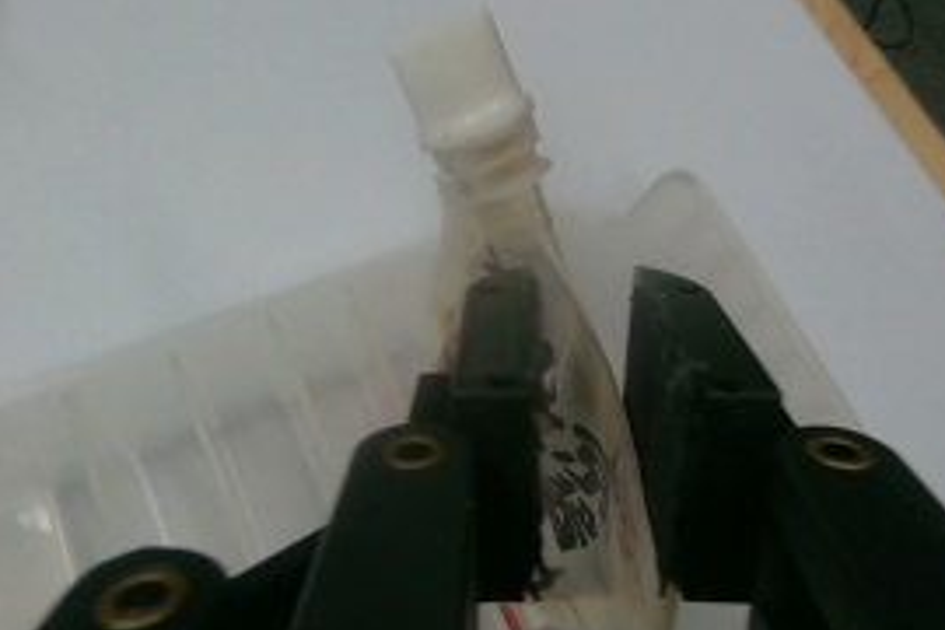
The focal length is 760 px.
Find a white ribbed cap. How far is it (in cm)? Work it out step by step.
Pixel: (467, 99)
Edge pixels: (435, 31), (486, 142)
Size in pixels = √((486 − 435)² + (142 − 31)²) = 122 px
Physical size ≈ 1.8 cm
Depth = focal length × physical size / size in pixels = 760 × 1.8 / 122 = 11.2 cm
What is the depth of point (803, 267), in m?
0.309
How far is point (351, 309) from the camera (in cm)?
27.0
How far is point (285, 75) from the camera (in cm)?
30.9
